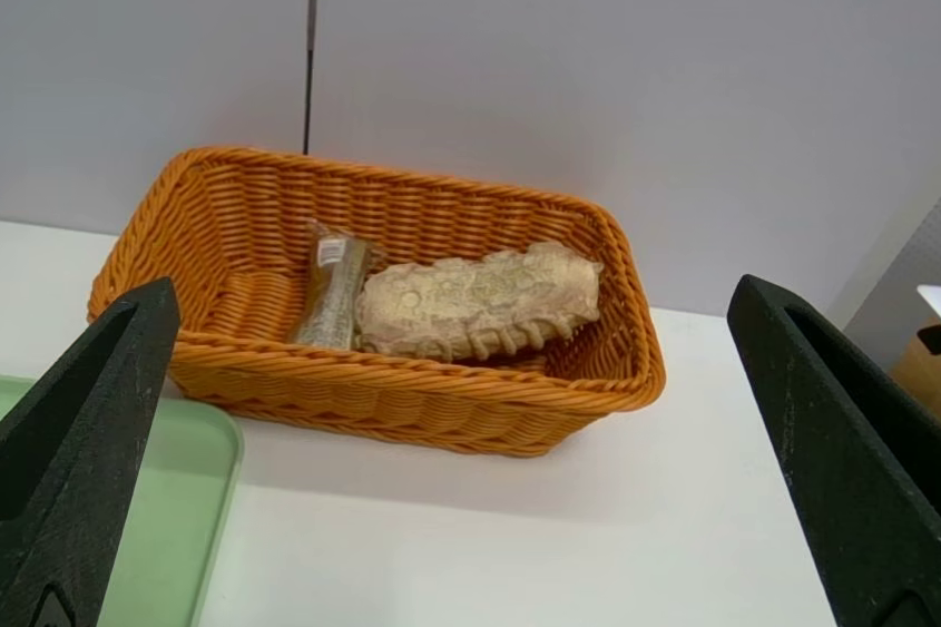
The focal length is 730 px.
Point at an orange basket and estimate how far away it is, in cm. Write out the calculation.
Pixel: (384, 393)
Endpoints: (104, 264), (659, 343)
Apparent size = sqrt((659 - 104)^2 + (343 - 264)^2) = 561 px
Actual size ≈ 29.5 cm
Depth = focal length * actual size / apparent size = 730 * 29.5 / 561 = 38.4 cm
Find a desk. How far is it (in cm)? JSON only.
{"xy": [517, 593], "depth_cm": 36.5}
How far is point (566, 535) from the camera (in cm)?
39.6
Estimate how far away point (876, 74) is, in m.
0.431
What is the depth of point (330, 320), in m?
0.422
